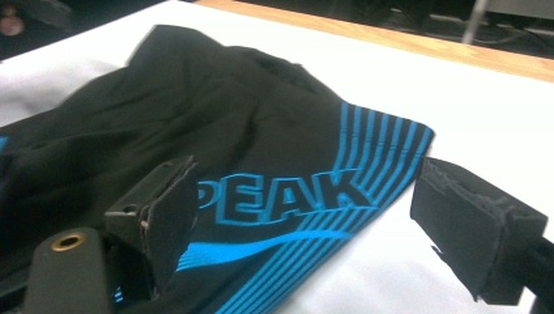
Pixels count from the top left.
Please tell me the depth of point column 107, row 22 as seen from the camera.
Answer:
about 552 mm
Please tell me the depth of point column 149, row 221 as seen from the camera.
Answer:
about 63 mm
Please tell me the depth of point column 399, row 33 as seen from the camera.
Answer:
about 423 mm
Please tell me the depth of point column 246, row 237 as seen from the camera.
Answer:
about 181 mm
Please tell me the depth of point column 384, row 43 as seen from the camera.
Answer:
about 406 mm
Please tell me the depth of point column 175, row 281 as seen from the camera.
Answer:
about 162 mm
